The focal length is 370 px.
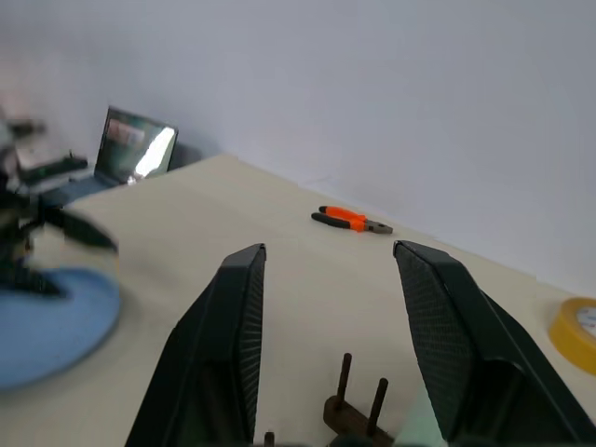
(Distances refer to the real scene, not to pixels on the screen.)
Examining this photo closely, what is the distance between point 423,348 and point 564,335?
18.61 inches

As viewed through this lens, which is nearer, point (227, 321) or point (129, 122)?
point (227, 321)

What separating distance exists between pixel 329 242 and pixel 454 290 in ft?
1.802

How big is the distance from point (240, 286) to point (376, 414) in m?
0.316

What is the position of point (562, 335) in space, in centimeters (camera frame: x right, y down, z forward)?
(32.3, 13.5, 44.0)

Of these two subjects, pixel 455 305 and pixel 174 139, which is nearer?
pixel 455 305

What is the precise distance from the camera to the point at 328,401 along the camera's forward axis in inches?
14.18

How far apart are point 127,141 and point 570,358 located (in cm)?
105.7

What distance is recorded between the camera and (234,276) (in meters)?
0.077

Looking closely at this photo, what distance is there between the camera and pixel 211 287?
2.96 inches

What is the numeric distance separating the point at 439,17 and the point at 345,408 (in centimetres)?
52.9

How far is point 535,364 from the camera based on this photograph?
63mm

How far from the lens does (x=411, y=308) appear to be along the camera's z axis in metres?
0.094

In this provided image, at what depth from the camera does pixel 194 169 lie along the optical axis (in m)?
0.846

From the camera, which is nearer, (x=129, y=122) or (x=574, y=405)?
(x=574, y=405)

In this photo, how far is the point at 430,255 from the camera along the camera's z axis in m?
0.085

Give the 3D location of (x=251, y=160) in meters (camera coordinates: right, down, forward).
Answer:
(-0.098, -0.147, 0.853)

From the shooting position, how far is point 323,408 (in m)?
0.375

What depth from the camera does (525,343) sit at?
0.065 meters

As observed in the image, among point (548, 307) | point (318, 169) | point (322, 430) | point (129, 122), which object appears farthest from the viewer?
point (129, 122)

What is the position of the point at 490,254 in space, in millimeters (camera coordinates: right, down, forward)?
(320, 50, 596)

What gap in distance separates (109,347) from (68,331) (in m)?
0.055

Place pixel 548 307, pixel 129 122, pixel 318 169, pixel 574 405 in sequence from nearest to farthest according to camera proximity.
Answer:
pixel 574 405 → pixel 548 307 → pixel 318 169 → pixel 129 122
